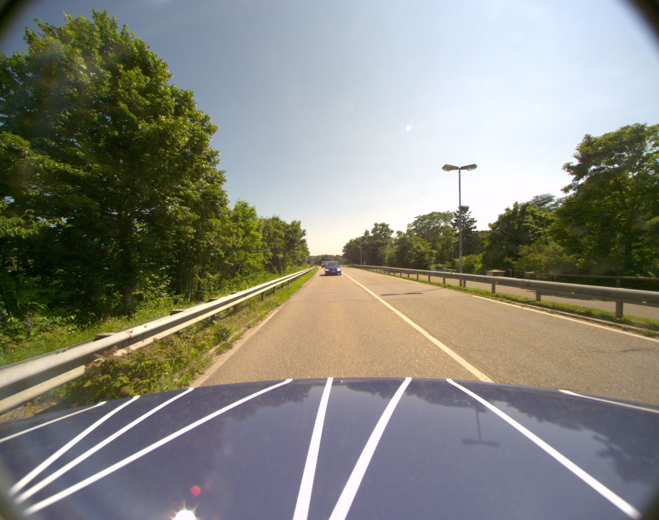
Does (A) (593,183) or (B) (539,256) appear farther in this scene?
(B) (539,256)

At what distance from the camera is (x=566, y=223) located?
489 inches

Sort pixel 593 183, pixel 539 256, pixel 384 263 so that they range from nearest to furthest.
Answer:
1. pixel 593 183
2. pixel 539 256
3. pixel 384 263

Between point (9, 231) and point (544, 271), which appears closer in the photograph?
point (9, 231)

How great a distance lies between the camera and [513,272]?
17888 millimetres

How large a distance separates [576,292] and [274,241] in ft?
90.6

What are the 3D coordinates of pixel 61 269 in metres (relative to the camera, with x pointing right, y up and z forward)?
(-7.51, -0.18, 6.45)

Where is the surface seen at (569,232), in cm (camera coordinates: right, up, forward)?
(1266, 160, 1229)

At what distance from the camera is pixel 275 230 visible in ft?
95.2

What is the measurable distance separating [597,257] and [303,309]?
1490 cm

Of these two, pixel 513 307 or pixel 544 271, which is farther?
pixel 544 271

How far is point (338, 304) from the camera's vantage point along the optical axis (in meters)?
9.64

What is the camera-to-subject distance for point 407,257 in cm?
3484

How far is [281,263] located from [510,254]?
30837mm

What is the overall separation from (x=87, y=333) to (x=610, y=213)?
937 inches

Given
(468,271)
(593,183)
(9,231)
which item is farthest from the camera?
(468,271)

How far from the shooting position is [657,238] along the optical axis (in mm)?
10587

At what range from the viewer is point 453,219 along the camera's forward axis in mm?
79864

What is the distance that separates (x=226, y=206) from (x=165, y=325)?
577 cm

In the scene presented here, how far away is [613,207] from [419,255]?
18488 mm

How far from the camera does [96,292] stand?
8098mm

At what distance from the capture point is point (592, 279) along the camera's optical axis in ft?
33.6

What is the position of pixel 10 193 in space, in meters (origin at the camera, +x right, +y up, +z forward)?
(-7.52, 1.63, 5.43)
